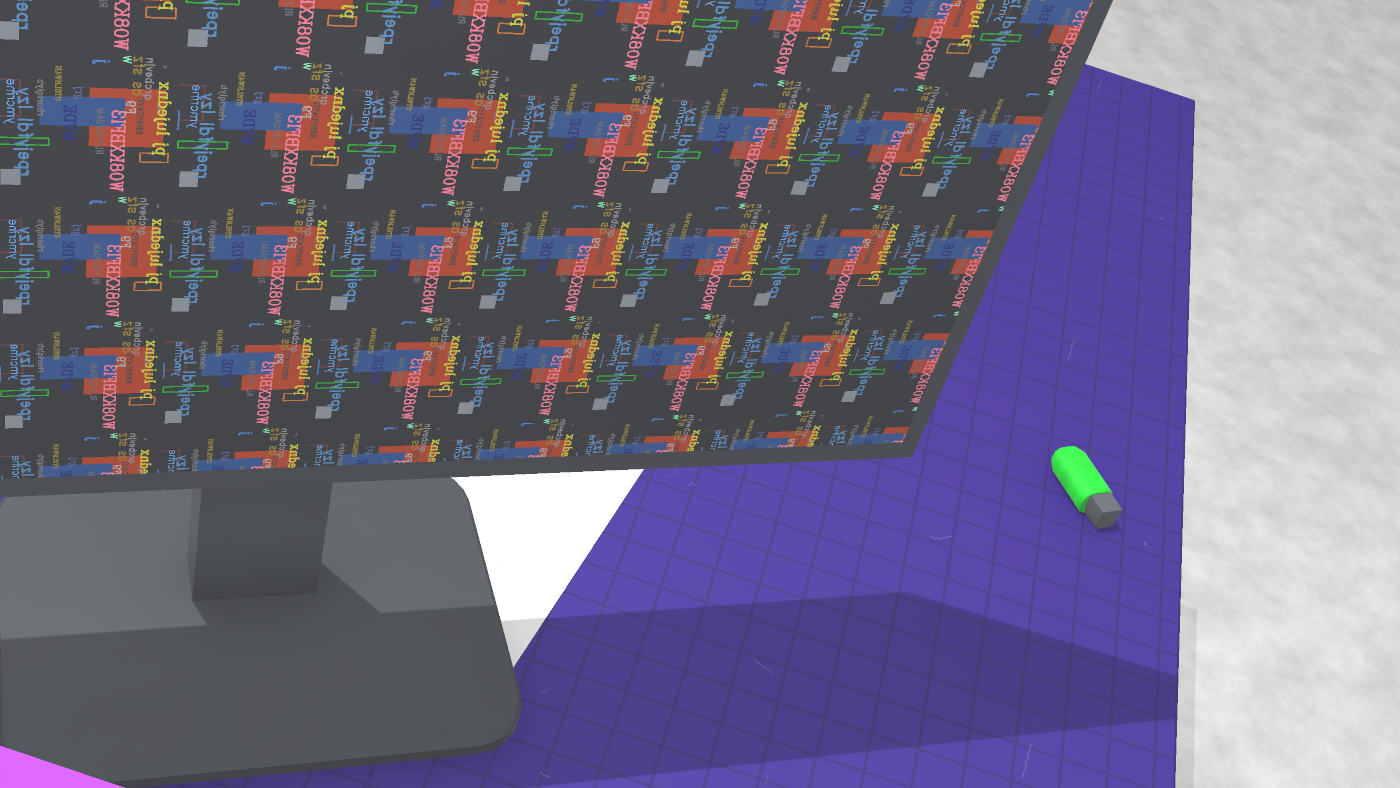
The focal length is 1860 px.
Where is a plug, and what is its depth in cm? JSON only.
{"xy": [1085, 486], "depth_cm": 102.3}
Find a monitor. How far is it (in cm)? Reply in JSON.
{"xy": [443, 320], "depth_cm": 73.9}
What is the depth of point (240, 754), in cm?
77.8
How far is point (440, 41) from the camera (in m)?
0.646
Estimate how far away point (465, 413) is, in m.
0.780
